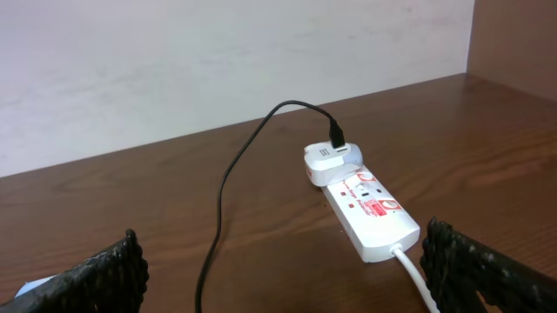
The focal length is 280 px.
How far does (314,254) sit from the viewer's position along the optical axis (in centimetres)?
29.9

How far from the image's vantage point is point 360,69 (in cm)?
61.9

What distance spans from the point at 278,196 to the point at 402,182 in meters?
0.169

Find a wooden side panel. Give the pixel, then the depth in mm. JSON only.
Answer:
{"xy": [513, 43], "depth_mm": 538}

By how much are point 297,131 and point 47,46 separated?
470mm

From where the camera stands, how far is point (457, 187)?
13.82 inches

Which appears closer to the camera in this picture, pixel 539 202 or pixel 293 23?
pixel 539 202

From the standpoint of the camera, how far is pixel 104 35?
49.8cm

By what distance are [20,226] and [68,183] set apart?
11.0 centimetres

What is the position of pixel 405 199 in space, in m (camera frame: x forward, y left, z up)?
(0.348, -0.160, -0.055)

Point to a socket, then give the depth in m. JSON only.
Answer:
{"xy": [371, 211], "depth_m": 0.302}

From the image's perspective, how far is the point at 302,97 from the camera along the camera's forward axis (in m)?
0.626

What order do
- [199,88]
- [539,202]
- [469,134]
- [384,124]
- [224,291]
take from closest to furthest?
[224,291] < [539,202] < [469,134] < [384,124] < [199,88]

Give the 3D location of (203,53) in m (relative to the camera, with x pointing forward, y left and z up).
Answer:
(0.543, 0.140, 0.196)

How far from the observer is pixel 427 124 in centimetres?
49.4

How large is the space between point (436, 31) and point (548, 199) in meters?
0.436

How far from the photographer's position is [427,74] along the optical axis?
0.654 m

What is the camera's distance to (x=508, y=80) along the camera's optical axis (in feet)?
1.869

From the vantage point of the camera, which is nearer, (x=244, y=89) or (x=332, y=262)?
(x=332, y=262)
